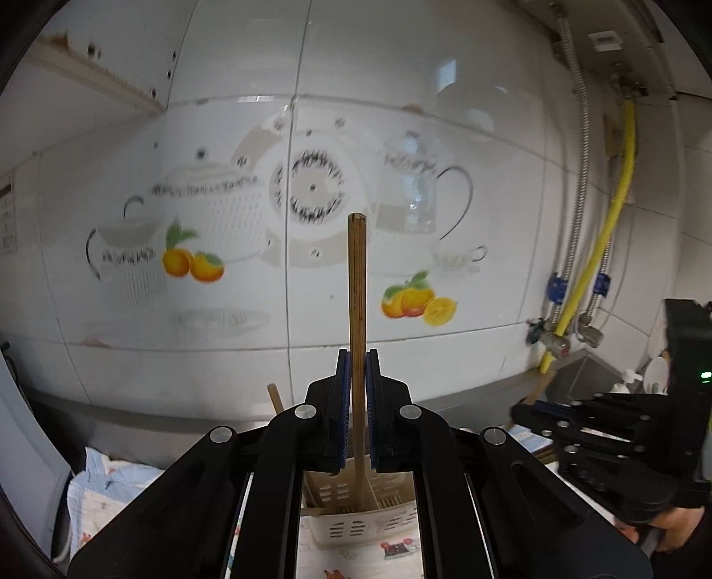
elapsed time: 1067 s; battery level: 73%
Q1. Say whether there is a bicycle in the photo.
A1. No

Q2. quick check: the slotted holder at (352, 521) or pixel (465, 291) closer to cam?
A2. the slotted holder at (352, 521)

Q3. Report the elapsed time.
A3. The elapsed time is 1067 seconds.

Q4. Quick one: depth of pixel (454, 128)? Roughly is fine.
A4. roughly 25 centimeters

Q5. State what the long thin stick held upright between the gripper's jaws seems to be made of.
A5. Wood

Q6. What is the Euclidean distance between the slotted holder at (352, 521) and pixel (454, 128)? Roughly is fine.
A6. roughly 41 centimeters

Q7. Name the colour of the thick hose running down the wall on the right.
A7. Yellow

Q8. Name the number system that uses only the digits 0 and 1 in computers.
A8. Binary

